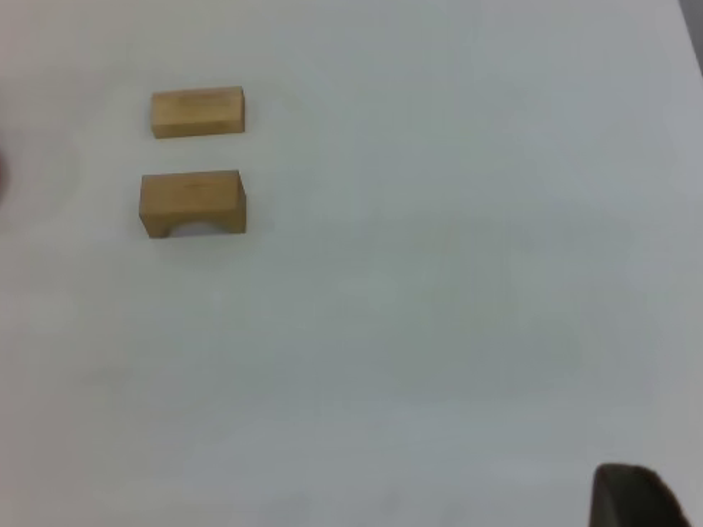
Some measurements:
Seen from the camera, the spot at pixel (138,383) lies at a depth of 50.3 cm.
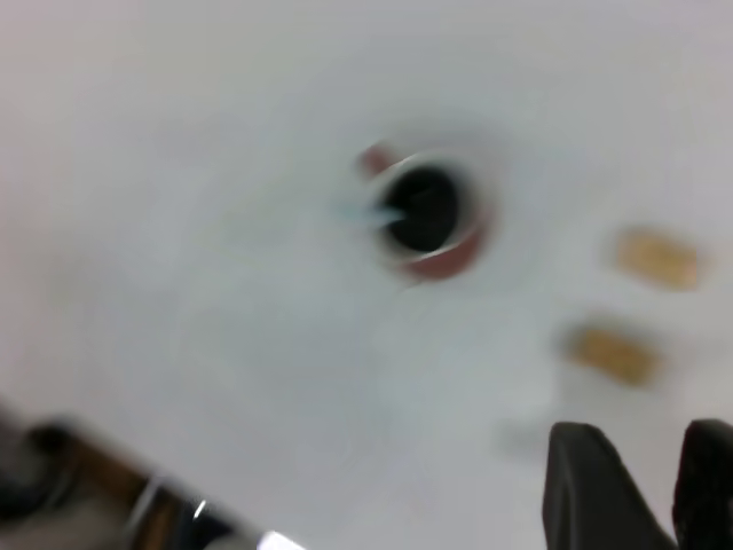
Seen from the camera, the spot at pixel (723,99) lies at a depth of 55.1 cm.
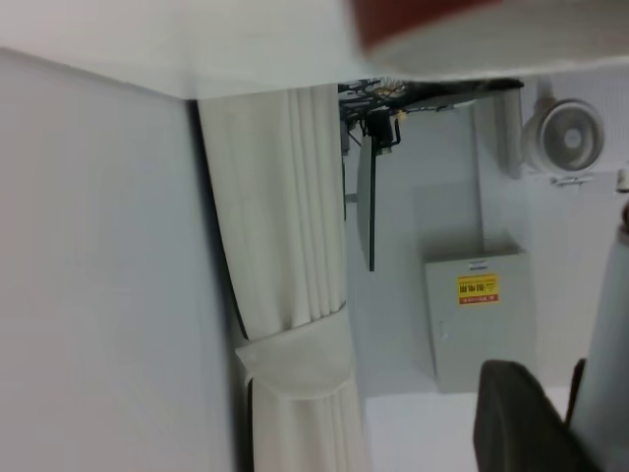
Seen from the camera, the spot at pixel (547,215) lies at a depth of 322.9 cm.
